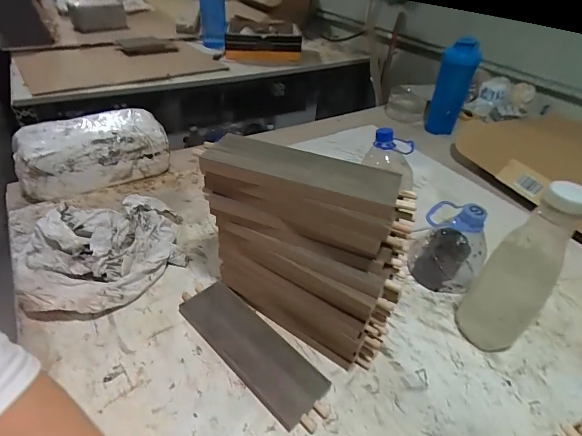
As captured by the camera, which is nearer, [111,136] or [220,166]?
[220,166]

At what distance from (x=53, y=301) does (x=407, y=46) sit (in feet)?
3.808

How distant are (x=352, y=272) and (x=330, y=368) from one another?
140 mm

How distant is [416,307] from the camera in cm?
51.7

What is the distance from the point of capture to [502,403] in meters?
0.416

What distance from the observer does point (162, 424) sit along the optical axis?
0.377 meters

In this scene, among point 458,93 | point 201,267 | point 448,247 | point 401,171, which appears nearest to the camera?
point 448,247

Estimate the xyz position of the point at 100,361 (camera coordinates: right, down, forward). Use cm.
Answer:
(-22.3, 16.9, 42.9)

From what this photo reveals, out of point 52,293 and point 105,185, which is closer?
point 52,293

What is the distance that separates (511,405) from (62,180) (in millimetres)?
766

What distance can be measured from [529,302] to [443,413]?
0.155 metres

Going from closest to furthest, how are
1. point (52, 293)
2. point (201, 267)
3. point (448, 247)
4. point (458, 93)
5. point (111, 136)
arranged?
1. point (52, 293)
2. point (448, 247)
3. point (201, 267)
4. point (111, 136)
5. point (458, 93)

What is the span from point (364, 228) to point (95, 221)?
1.307 ft

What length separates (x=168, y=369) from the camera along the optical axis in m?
0.426

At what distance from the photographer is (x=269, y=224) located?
0.397 meters

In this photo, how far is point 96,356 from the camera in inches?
17.04

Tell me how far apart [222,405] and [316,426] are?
0.103 meters

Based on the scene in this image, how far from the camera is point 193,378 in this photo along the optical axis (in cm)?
41.8

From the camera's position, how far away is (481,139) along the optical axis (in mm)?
809

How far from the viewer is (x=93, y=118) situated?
2.439 ft

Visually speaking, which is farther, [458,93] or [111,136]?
[458,93]

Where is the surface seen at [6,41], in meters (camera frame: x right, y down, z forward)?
(-1.217, -0.758, 1.567)

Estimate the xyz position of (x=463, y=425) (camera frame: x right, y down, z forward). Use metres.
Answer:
(0.185, 0.223, 0.393)
